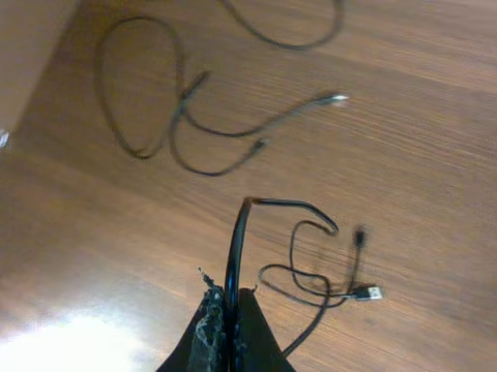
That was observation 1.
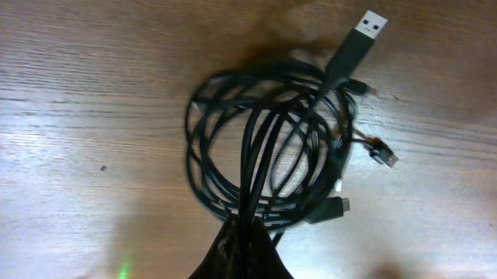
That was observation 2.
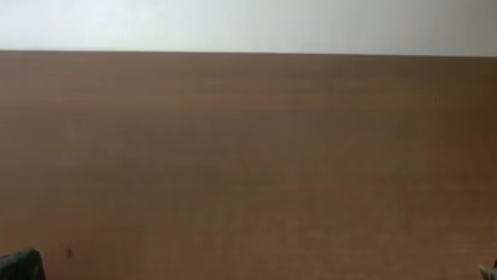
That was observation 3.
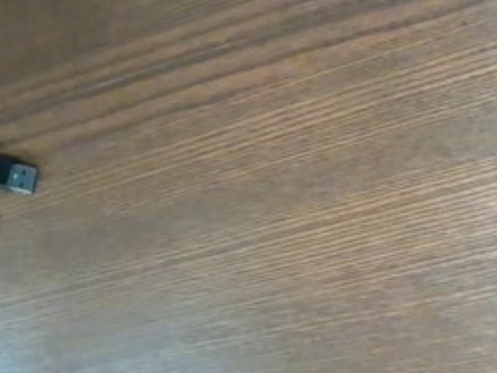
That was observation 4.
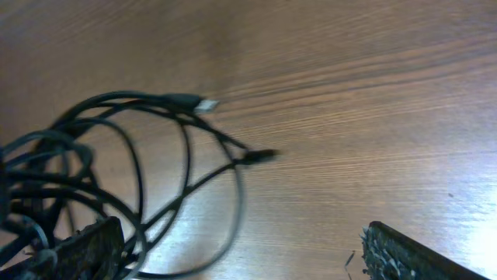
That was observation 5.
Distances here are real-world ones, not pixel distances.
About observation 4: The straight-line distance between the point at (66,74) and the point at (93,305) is 0.12 meters.
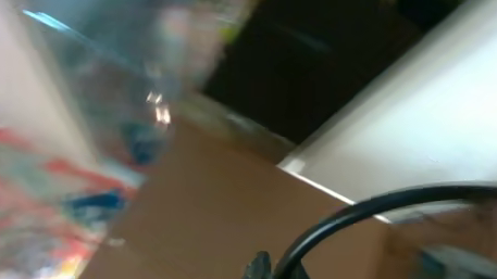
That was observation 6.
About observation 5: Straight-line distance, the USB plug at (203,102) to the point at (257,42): 0.10 meters.
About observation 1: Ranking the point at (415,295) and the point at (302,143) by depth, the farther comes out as the point at (302,143).
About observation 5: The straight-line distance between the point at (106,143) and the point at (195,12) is 0.26 meters.
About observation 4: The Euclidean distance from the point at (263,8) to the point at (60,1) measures 0.10 meters.
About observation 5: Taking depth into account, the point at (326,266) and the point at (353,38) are 0.26 meters apart.
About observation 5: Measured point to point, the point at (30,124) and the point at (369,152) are 0.62 meters apart.
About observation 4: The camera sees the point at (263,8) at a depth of 0.27 meters.
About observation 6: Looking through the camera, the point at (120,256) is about 0.94 meters away.
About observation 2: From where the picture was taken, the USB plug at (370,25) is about 0.15 meters away.
